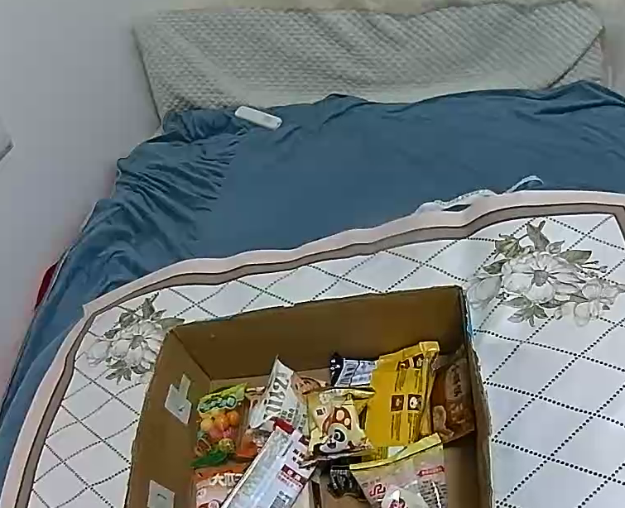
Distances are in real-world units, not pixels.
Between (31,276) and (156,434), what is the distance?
1062 mm

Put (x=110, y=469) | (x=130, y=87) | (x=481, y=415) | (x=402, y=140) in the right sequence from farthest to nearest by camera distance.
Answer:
(x=130, y=87) > (x=402, y=140) > (x=110, y=469) > (x=481, y=415)

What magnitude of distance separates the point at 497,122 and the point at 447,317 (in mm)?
1014

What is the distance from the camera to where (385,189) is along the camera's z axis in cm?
124.8

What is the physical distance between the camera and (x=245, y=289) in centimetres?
75.5

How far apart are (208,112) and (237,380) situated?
141.3 centimetres

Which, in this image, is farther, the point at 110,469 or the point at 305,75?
the point at 305,75

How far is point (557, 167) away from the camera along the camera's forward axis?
1184mm

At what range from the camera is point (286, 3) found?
1.671 meters

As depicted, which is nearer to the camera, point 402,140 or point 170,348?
point 170,348

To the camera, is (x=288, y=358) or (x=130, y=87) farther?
(x=130, y=87)

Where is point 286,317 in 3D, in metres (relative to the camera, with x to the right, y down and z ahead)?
(-0.029, 0.071, 0.578)

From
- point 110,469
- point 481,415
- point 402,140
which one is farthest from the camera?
point 402,140

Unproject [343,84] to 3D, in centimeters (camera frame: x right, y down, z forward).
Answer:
(9.0, -63.7, 184.0)

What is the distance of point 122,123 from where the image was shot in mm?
1917

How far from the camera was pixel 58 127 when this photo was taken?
1544mm

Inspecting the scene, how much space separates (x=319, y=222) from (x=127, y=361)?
0.619 metres

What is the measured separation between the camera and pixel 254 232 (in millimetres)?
1257

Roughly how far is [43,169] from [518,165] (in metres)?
1.404

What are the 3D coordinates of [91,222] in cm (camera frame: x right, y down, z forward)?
(-70.7, -13.3, 152.3)

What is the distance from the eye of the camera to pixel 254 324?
0.593 m

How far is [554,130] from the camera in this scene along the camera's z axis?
1310mm

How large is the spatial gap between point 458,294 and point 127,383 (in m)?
0.479
